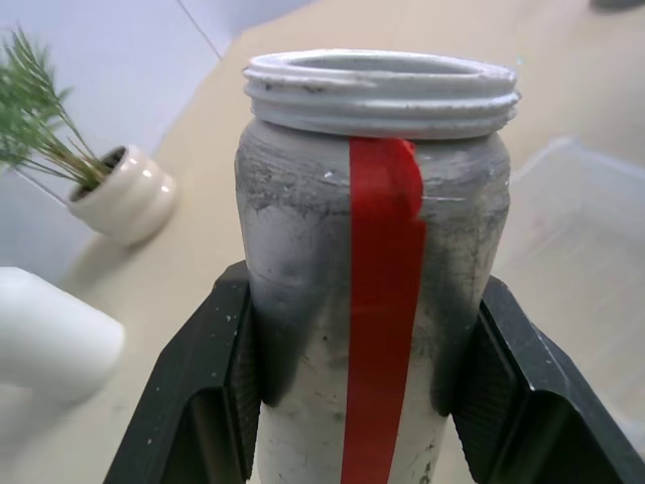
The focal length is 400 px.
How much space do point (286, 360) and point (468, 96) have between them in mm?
51

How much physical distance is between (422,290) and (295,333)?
21 millimetres

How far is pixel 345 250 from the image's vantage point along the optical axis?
56 millimetres

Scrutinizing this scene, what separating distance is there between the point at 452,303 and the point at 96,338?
34.5 cm

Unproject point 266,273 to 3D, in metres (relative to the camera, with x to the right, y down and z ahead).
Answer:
(-0.009, 0.005, 0.064)

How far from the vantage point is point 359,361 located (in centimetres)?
6.3

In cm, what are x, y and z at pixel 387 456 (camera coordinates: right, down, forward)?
(1.2, 4.1, 7.6)

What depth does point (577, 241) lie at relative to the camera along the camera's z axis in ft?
0.615

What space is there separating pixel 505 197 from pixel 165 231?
432 mm

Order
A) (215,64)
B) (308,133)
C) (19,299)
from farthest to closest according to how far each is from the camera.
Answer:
(215,64), (19,299), (308,133)

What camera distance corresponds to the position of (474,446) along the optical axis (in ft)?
0.224

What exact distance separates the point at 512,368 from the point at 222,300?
0.048 metres

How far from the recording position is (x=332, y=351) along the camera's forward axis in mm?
63

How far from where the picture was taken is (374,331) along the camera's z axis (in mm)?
61

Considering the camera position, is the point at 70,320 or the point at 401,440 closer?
the point at 401,440

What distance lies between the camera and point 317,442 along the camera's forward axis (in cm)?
7.5

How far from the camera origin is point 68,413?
33.0cm

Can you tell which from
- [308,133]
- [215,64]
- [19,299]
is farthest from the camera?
[215,64]

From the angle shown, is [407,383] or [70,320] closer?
[407,383]

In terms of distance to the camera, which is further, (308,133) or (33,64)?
(33,64)

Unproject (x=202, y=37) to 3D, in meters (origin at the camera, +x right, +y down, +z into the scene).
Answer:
(-0.210, -0.360, 0.690)

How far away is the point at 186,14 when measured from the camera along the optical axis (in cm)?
66.2
